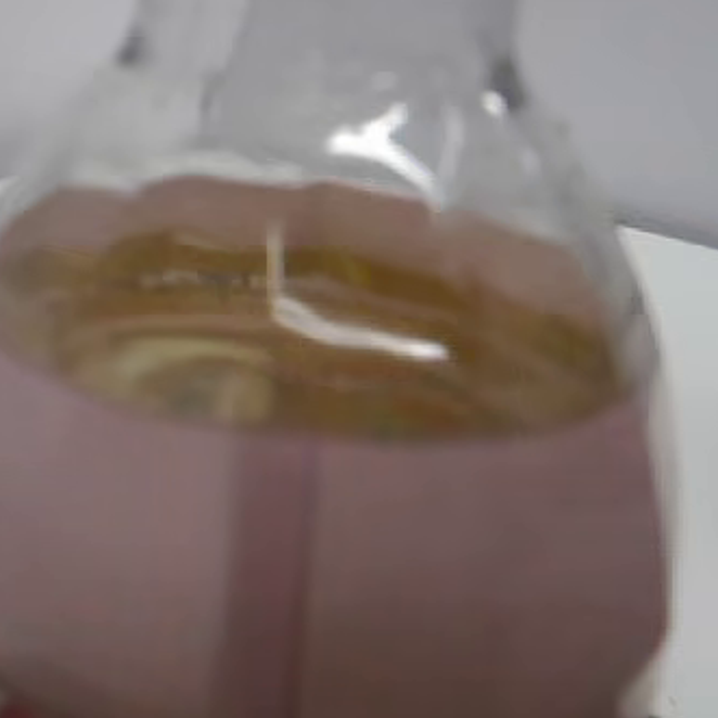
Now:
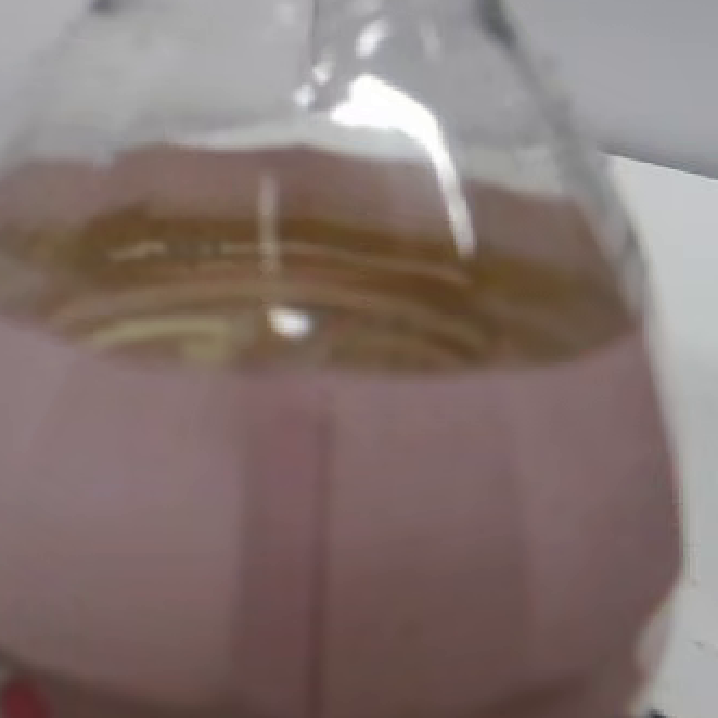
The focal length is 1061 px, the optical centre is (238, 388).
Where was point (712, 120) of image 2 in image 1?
[597, 157]
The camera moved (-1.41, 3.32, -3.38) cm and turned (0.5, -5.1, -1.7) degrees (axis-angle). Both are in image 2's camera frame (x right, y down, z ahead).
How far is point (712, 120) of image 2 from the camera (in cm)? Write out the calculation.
Match in image 1: (597, 157)
Lens distortion: small
Corrected for the turn = (597, 157) rotated by (-0.5, 5.1, 1.7) degrees = (712, 171)
Parallax in y = 171 - 120 = 51 px
Pixels from centre = 171 - 388 = -217 px
Depth = (focal length * move down - pixels from centre * move ahead) / parallax = (1061 * 3.32 - (-217) * (-3.38)) / 51 = (3522.52 - 733.46) / 51 = 2789.06 / 51 = 54.7 cm
